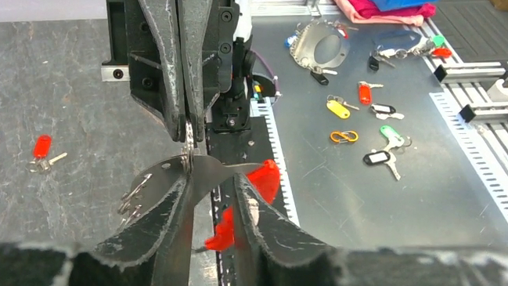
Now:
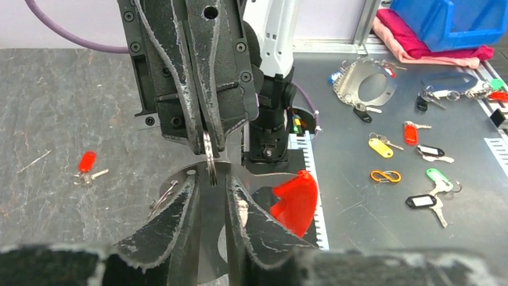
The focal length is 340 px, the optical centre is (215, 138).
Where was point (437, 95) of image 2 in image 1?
[387, 54]
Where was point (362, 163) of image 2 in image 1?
[321, 125]
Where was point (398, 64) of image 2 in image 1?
[350, 25]
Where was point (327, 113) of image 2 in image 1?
[285, 77]
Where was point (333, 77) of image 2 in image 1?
[289, 40]
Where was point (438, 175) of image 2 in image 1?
[391, 132]
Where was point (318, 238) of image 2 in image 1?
[286, 202]
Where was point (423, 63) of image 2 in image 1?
[373, 22]
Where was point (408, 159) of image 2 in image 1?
[364, 118]
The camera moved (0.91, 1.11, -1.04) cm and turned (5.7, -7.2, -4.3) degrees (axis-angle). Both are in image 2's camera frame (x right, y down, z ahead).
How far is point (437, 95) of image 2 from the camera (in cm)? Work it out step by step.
Match in image 1: (387, 54)
Lens distortion: small
Without the rotation = (387, 54) rotated by (-5.7, 7.2, 4.3) degrees = (446, 100)
Shift in x = 446 - 437 = 9 px, too small to triangulate
Depth by eye ≈ 73.1 cm
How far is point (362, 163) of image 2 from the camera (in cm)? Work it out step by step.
Match in image 1: (321, 125)
Lens distortion: small
Without the rotation = (321, 125) rotated by (-5.7, 7.2, 4.3) degrees = (370, 169)
Shift in x = 370 - 362 = 8 px, too small to triangulate
Depth by eye ≈ 61.7 cm
